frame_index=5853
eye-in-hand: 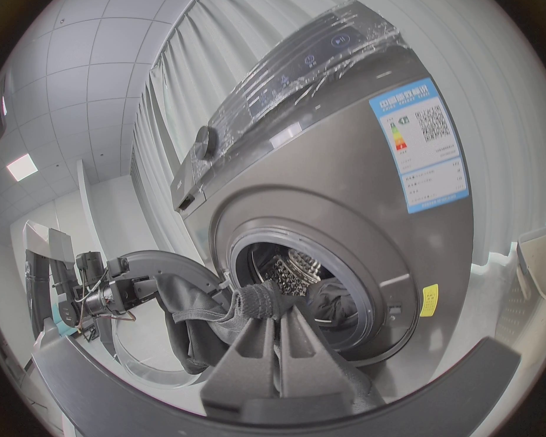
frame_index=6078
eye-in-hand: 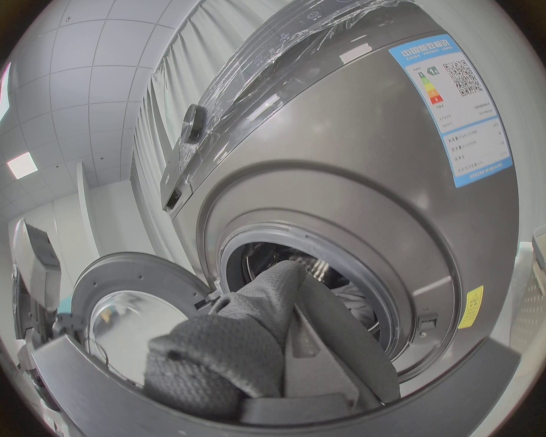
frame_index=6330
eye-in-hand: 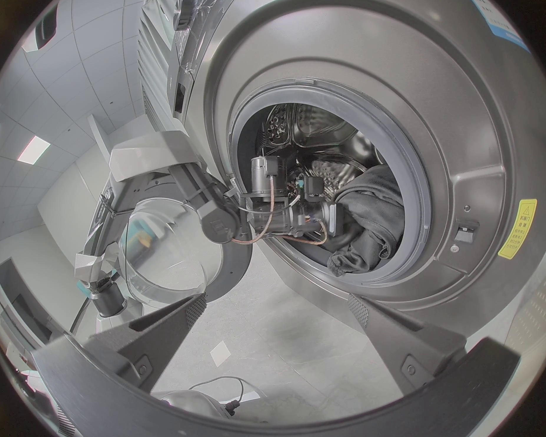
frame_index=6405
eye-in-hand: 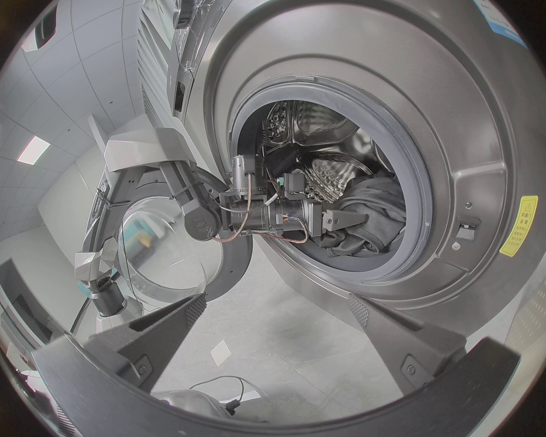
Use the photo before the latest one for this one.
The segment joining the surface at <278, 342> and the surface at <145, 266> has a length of 516 mm.
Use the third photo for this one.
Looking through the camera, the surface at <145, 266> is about 352 mm away.
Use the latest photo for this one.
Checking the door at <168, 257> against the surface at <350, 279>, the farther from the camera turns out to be the door at <168, 257>.
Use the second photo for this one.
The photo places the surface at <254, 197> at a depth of 185 mm.
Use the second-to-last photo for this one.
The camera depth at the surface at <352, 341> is 367 mm.
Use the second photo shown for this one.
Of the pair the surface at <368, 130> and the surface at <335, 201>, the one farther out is the surface at <335, 201>.
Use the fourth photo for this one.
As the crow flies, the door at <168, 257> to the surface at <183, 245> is 67 mm.
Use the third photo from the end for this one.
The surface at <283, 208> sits 169 mm from the camera.
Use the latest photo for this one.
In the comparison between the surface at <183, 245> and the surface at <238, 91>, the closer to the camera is the surface at <238, 91>.
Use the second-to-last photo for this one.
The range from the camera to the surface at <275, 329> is 521 mm.
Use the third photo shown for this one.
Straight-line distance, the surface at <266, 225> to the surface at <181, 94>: 319 mm.
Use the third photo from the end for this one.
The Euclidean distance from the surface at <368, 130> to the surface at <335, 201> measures 65 mm.
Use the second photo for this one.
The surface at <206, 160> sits 201 mm from the camera.
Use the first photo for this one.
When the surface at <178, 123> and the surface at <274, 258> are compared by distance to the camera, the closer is the surface at <274, 258>.
